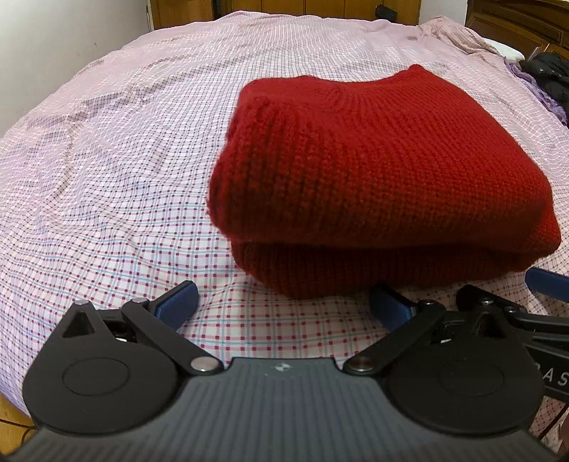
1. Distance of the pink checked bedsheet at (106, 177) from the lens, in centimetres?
23.3 centimetres.
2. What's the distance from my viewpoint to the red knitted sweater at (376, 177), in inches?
3.4 inches.
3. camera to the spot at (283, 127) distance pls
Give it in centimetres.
8.3 centimetres.
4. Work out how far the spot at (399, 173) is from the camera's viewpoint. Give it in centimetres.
8.7 centimetres.
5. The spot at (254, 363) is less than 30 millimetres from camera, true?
No.
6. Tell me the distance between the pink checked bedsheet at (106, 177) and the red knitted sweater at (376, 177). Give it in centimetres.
26.6 centimetres.
